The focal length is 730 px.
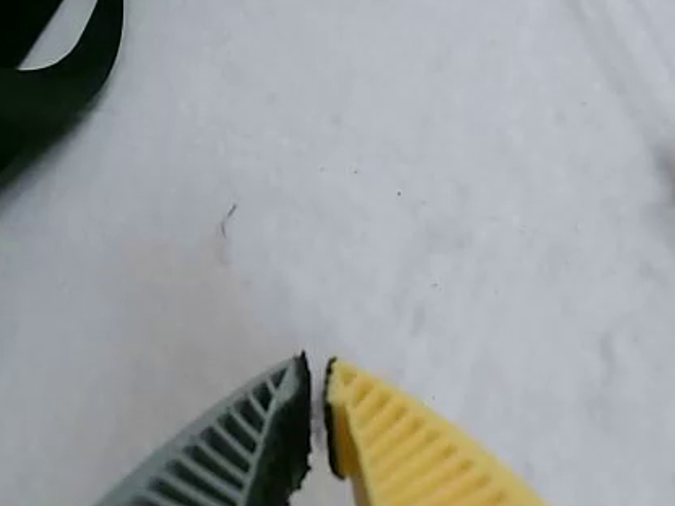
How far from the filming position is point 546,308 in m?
0.204

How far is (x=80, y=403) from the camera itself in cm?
22.7

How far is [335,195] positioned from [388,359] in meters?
0.061

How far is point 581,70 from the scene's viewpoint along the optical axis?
0.241m

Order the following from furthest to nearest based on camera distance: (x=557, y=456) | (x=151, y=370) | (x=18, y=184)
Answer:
(x=18, y=184), (x=151, y=370), (x=557, y=456)

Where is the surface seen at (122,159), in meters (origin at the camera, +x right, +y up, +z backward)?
(-0.079, 0.034, -0.272)

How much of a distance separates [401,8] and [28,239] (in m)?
0.160

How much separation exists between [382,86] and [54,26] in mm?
155

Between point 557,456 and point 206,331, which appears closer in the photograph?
point 557,456

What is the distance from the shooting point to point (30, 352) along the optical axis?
0.790 feet

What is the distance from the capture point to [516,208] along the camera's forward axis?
0.222 metres

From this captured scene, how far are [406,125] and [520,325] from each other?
0.269ft

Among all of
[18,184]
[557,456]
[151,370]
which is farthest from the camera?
[18,184]

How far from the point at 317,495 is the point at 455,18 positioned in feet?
0.567

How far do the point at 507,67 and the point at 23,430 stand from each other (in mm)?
195

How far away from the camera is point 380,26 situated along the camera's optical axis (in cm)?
27.3

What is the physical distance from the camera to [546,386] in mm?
194

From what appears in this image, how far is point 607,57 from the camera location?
24.1 cm

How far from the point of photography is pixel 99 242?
0.838ft

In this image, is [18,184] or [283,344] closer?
[283,344]

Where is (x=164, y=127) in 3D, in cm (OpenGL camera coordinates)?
(-6.4, 4.7, -27.5)

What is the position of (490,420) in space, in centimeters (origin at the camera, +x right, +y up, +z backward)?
(4.1, -4.4, -19.3)

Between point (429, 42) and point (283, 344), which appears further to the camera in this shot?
point (429, 42)
